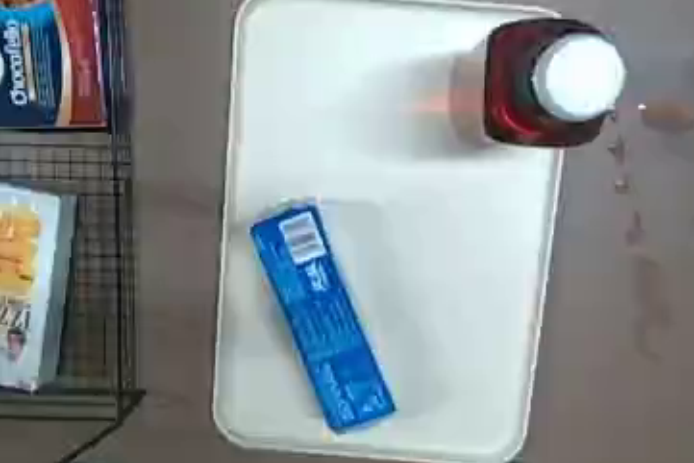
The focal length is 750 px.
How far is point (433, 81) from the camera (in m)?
0.590
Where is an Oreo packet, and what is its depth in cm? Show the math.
Position in the image: (322, 317)
Edges: (279, 211), (364, 427)
Size in pixels = sqrt((364 - 279)^2 + (427 - 211)^2) = 232 px
Real size ≈ 17.9 cm
Depth = focal length * real size / size in pixels = 750 * 17.9 / 232 = 57.9 cm
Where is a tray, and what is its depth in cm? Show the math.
Position in the image: (377, 108)
Edges: (223, 213), (549, 240)
Size in pixels = sqrt((549 - 223)^2 + (240 - 213)^2) = 327 px
Real size ≈ 26.7 cm
Depth = focal length * real size / size in pixels = 750 * 26.7 / 327 = 61.2 cm
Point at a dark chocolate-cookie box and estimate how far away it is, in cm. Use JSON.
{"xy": [14, 14], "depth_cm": 52.8}
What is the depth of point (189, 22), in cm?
58.7
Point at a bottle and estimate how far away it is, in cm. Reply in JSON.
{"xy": [548, 85], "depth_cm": 34.9}
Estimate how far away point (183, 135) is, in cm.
60.2
